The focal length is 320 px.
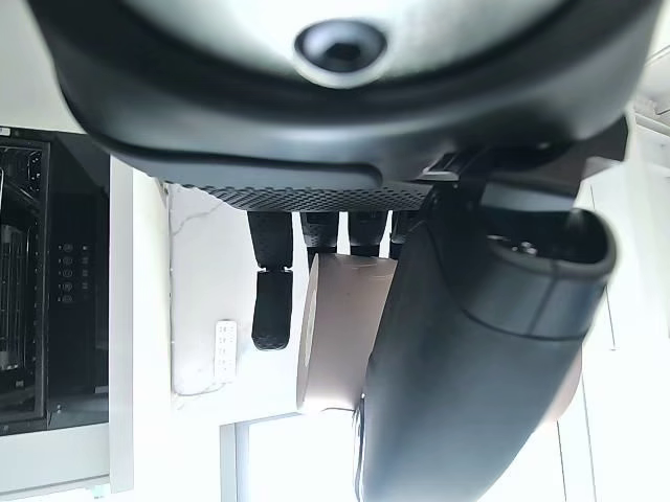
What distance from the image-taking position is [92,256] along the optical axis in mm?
613

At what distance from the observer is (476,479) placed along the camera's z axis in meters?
0.076

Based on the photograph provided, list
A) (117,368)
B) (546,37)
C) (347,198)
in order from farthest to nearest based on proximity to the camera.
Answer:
(117,368)
(347,198)
(546,37)

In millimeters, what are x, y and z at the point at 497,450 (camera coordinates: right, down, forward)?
(33, 42, 72)

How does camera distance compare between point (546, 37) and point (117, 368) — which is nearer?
point (546, 37)

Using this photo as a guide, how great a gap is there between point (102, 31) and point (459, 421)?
0.312 feet

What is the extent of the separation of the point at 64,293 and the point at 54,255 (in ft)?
0.239

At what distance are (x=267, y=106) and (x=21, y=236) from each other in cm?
79.0

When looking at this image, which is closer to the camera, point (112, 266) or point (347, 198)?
point (347, 198)

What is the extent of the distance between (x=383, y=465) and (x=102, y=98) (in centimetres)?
9.8

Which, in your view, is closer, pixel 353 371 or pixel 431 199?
pixel 431 199

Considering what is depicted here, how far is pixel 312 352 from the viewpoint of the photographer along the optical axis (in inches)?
4.40

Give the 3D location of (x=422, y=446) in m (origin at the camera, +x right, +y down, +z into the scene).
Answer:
(0.017, 0.043, 0.076)

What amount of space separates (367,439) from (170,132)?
0.087 metres

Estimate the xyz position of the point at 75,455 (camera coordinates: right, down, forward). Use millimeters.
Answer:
(-499, 349, 571)

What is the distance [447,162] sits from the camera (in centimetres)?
6.0

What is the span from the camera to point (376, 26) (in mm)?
44

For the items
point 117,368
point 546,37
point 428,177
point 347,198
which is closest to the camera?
point 546,37

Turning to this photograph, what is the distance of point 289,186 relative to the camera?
0.221ft

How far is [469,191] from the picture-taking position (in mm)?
60

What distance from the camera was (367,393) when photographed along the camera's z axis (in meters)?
0.091

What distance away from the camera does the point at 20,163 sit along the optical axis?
58.6cm
